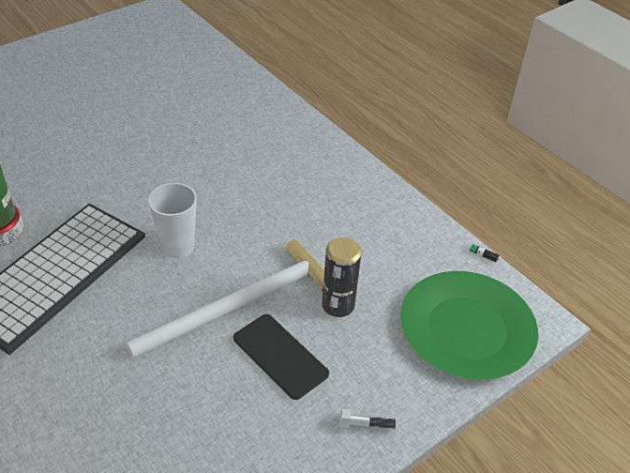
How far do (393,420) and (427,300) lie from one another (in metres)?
0.237

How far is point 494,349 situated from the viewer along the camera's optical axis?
1182 millimetres

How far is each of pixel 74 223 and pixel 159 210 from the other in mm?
162

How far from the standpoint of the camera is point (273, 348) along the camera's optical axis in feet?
3.804

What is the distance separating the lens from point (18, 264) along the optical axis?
1.244 m

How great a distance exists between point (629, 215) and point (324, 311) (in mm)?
1585

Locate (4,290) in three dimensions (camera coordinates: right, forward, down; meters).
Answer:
(-0.489, 1.204, 0.085)

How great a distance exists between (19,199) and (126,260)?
257 mm

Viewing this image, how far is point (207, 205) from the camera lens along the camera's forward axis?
1.384m

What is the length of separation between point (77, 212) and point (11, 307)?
22.4 centimetres

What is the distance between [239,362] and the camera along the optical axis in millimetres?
1149

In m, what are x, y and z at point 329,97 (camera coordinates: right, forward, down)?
(0.053, 2.832, -0.512)

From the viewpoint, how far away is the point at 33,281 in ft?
4.004

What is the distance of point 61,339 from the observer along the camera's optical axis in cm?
116.4

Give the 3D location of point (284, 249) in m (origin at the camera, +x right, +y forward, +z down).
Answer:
(-0.052, 1.317, 0.022)

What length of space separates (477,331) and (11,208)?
788mm

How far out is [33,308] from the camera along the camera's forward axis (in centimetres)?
118.4

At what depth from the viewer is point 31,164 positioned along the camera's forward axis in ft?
4.731
